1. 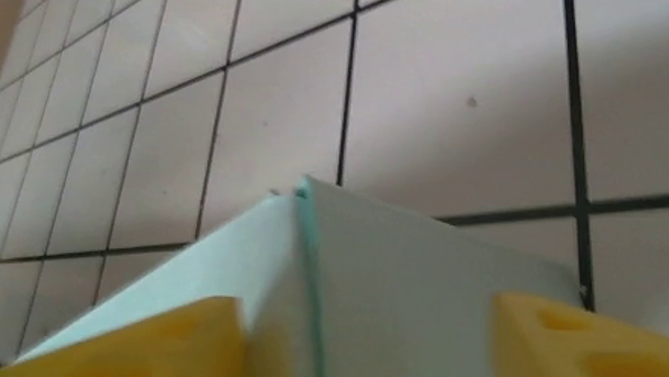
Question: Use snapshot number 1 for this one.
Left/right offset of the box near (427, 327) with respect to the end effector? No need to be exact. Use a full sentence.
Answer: Laterally, the box near (427, 327) lies away from the gripper tips by 11 mm to the right.

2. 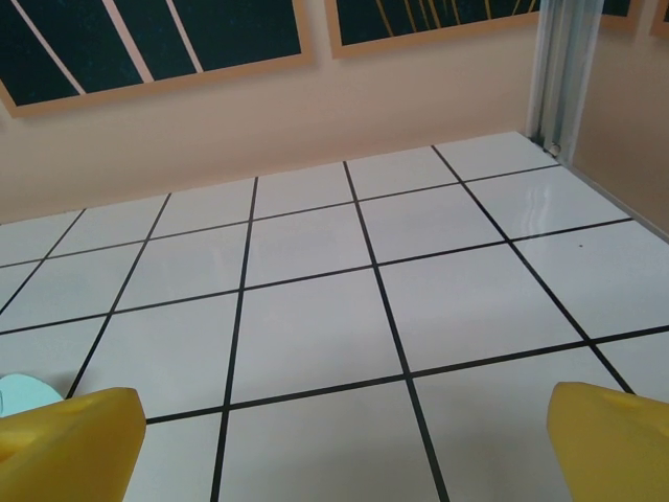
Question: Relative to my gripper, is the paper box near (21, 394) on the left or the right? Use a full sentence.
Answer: Compared with the jaws, the paper box near (21, 394) is off to the left.

